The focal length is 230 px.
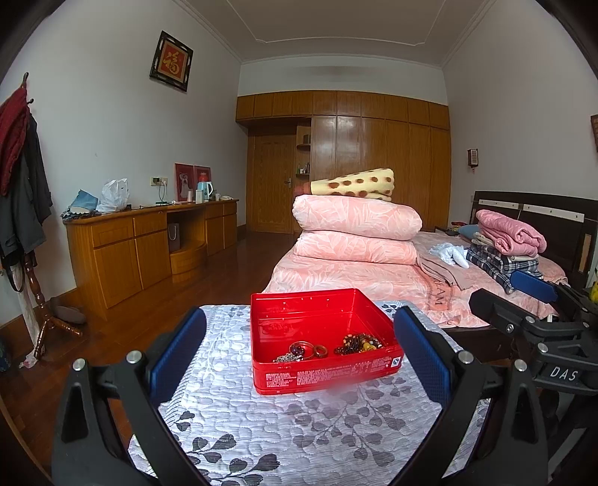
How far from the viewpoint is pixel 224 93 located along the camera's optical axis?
297.1cm

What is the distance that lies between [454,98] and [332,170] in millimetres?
2476

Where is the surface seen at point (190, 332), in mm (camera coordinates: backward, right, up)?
(-91, -50, -40)

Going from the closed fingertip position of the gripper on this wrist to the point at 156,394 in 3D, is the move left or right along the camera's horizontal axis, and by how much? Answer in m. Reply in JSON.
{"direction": "left", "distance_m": 0.050}

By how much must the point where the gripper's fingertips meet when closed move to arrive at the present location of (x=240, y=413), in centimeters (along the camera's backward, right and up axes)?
(-11.2, -8.2, -19.2)

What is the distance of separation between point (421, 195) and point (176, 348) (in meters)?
3.79

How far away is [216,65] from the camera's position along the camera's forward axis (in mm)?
2519

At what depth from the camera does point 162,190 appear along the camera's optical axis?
2.10 m

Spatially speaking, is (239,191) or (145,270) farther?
(239,191)

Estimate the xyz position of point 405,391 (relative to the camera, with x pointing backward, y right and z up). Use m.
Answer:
(-0.279, 0.163, -0.228)

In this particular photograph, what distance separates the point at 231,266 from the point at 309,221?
146.4cm

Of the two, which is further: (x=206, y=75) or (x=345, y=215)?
(x=206, y=75)

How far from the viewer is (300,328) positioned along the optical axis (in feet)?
1.55

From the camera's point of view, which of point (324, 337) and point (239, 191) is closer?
point (324, 337)

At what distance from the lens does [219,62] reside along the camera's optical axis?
2.56m

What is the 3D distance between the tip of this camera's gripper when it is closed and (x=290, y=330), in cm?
36.5

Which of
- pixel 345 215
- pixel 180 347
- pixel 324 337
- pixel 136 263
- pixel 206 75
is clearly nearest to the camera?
pixel 180 347

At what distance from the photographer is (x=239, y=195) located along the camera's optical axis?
400.5cm

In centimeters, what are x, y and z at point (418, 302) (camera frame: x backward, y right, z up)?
(-86.8, 50.0, -24.2)

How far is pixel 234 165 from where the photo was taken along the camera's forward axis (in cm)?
372.0

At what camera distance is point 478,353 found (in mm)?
788

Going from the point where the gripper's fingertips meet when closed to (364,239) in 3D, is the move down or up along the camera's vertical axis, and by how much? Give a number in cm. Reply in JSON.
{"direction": "up", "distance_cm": 6.7}

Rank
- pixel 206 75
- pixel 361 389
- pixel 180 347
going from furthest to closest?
pixel 206 75, pixel 361 389, pixel 180 347

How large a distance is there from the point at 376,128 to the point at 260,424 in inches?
148.11

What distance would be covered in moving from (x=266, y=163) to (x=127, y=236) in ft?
10.63

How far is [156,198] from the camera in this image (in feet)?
6.60

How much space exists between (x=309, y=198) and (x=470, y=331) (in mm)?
1027
